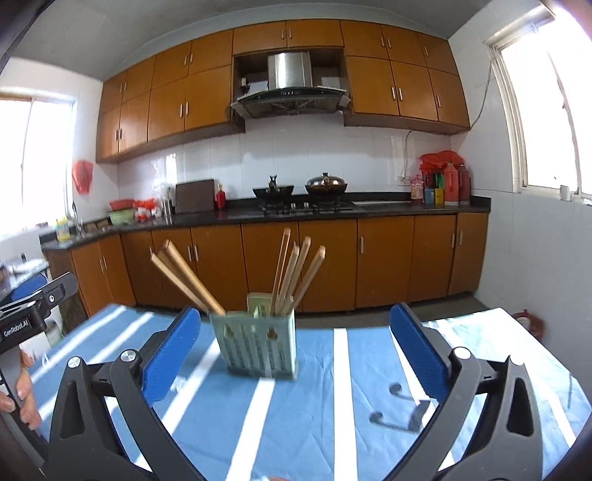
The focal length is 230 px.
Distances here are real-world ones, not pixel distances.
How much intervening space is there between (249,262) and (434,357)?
147.5cm

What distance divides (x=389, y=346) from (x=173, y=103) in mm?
2064

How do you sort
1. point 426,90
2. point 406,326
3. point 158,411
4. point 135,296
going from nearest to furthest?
1. point 406,326
2. point 158,411
3. point 426,90
4. point 135,296

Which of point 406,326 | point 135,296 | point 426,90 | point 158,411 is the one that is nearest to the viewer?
point 406,326

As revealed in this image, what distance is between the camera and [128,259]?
5.087 ft

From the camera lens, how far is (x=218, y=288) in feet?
5.084

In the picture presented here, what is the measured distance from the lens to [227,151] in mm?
1869

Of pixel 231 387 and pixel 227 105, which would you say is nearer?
pixel 231 387

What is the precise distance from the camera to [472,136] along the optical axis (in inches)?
53.61

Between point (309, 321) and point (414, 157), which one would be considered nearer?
point (309, 321)

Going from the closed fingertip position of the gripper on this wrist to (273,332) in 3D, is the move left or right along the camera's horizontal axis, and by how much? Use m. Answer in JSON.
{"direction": "left", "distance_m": 0.034}

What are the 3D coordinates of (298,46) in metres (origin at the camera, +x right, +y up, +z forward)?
(0.015, 1.501, 1.298)

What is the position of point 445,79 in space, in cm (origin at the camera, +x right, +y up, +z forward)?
(127.1, 137.0, 126.6)

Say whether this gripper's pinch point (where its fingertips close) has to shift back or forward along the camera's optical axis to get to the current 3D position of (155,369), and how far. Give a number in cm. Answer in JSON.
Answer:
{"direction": "back", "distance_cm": 6.7}

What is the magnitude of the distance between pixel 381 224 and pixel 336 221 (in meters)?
0.296

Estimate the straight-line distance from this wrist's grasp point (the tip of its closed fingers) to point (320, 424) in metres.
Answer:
0.256

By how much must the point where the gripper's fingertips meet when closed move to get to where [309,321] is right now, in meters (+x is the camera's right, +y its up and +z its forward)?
(0.090, -0.535, 1.412)

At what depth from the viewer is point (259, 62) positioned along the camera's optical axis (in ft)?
4.903

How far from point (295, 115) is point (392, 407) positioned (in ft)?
6.641

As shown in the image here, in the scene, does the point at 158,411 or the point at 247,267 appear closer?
the point at 158,411

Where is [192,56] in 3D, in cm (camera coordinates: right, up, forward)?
(-87.9, 156.2, 131.6)

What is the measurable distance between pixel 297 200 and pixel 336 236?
0.463 m

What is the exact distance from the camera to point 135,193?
78.66 inches

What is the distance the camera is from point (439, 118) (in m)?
1.369

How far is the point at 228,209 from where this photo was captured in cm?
184.3

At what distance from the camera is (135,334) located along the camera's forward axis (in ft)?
1.424

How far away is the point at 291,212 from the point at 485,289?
1691 mm
